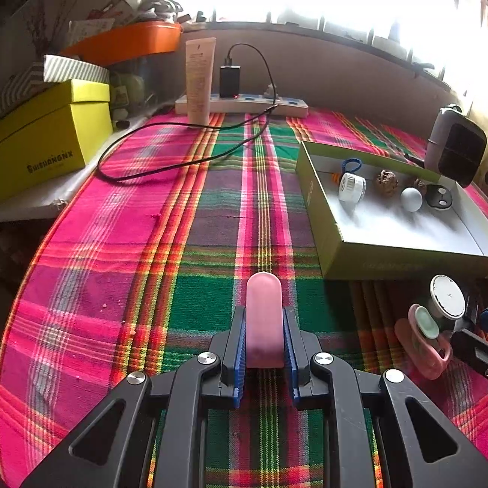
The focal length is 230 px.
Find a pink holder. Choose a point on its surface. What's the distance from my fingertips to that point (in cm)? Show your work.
Where the fingertips would meet: at (263, 315), depth ≈ 13.1 cm
Pink holder: at (264, 343), depth ≈ 10.0 cm
Ahead = object depth - fingertip depth = 10.0 - 13.1 = -3.1 cm
Right of the fingertips ≈ 0.1 cm
Down from the fingertips ≈ 0.5 cm
Distance = sqrt(ahead^2 + right^2 + down^2) = sqrt((-3.1)^2 + 0.1^2 + 0.5^2) = 3.1 cm
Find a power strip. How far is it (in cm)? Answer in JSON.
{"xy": [246, 104], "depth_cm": 36.0}
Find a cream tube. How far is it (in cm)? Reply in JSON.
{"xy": [198, 110], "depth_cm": 28.4}
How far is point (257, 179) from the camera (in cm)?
22.0
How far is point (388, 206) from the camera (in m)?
0.215
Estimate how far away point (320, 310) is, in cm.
13.5
